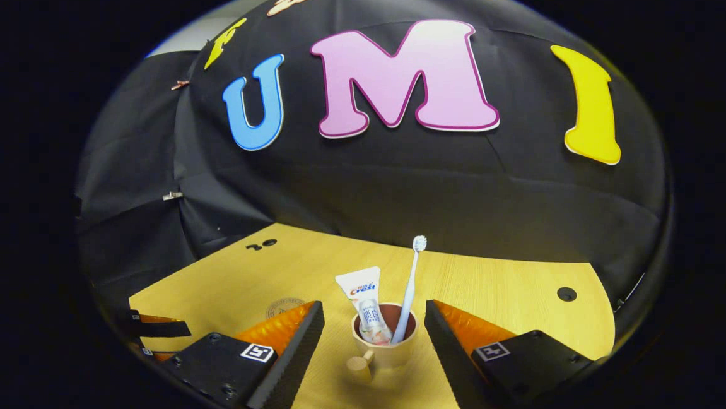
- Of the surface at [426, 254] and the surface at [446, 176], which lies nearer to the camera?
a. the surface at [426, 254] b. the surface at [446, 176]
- b
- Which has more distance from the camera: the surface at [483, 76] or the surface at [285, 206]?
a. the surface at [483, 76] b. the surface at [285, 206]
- b
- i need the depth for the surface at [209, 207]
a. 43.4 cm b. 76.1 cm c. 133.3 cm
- b
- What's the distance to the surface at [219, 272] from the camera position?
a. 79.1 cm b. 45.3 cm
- b
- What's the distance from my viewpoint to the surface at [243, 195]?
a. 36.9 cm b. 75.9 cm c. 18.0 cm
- b
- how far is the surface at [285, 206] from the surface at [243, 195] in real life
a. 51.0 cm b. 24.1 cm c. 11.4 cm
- b
